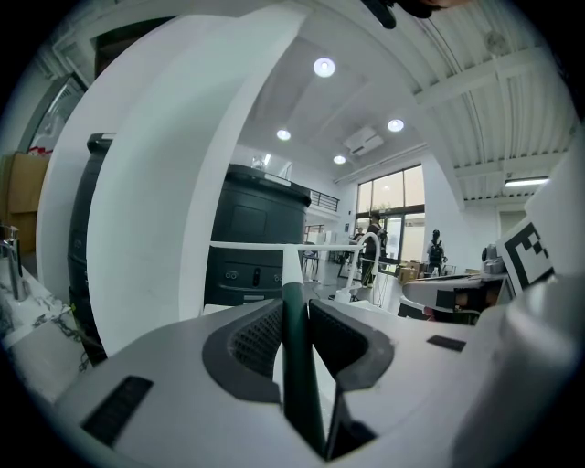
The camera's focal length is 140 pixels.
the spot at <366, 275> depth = 265 cm
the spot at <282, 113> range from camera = 410 cm
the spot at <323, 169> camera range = 619 cm
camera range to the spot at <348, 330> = 6 cm
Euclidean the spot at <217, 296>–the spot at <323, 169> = 675 cm
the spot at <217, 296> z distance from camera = 53 cm
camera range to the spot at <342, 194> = 678 cm
